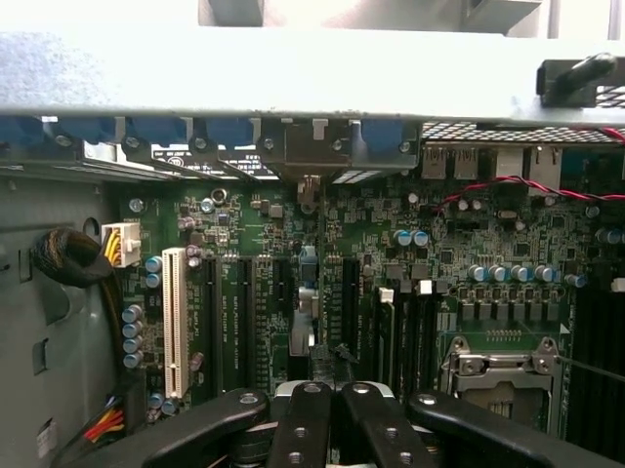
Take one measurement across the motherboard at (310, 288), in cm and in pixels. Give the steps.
True span ≈ 27.3 cm
Opposite edges: (124, 286), (575, 291)
Apparent span = √((575 - 124)² + (291 - 286)²) = 451 px
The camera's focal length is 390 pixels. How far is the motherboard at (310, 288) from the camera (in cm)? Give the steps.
Depth = focal length × true span / apparent span = 390 × 27.3 / 451 = 23.6 cm
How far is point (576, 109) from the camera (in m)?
0.076
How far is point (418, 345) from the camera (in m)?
0.230
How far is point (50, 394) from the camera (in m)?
0.177
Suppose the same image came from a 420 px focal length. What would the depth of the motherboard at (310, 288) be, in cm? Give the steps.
Depth = focal length × true span / apparent span = 420 × 27.3 / 451 = 25.4 cm
